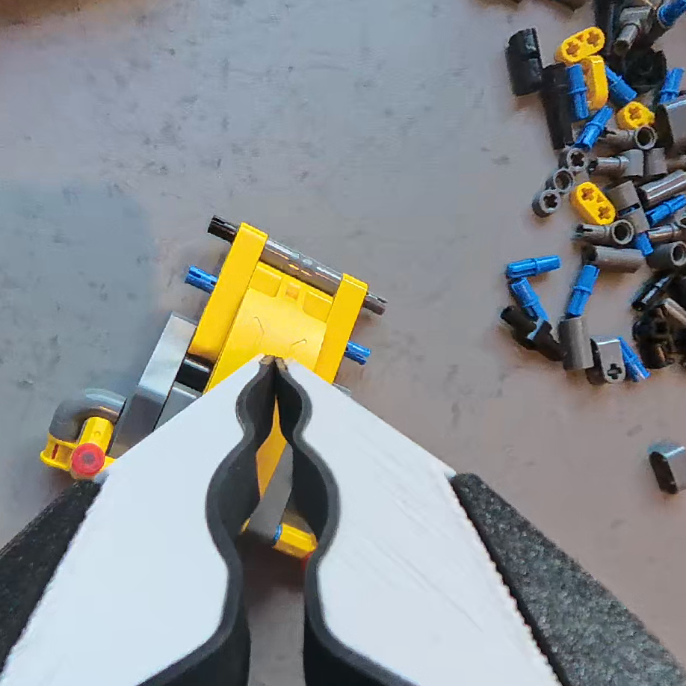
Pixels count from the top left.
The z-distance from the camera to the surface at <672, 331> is 8.3 in.
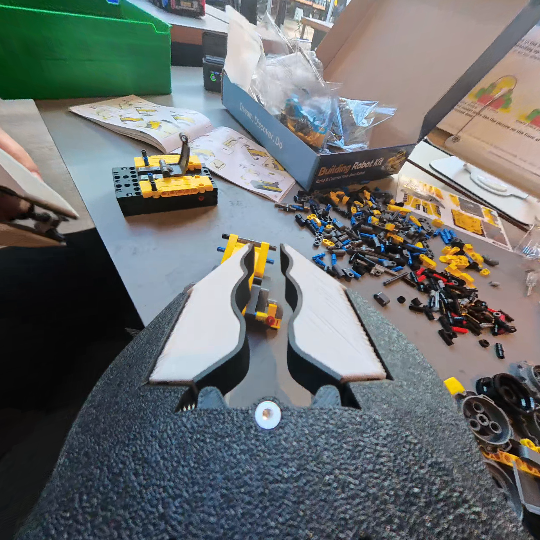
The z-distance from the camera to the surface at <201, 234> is 9.9 in.
